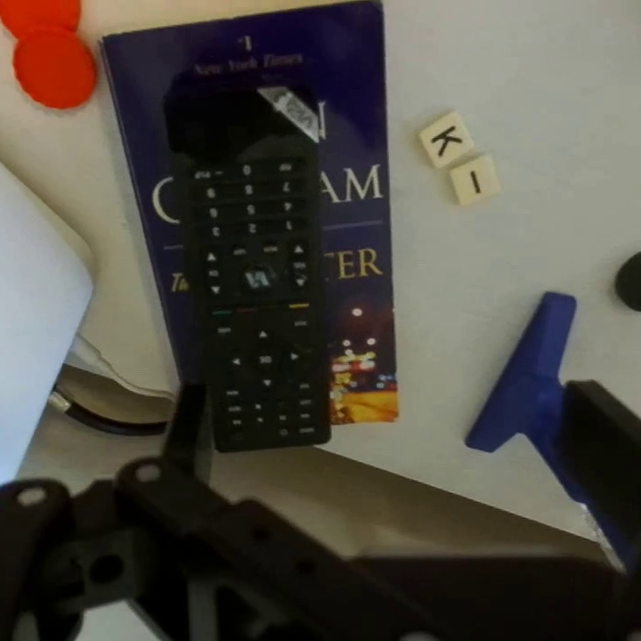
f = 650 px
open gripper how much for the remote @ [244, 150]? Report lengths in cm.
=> 5.3
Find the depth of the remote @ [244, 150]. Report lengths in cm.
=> 23.4
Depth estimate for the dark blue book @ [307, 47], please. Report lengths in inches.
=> 9.5
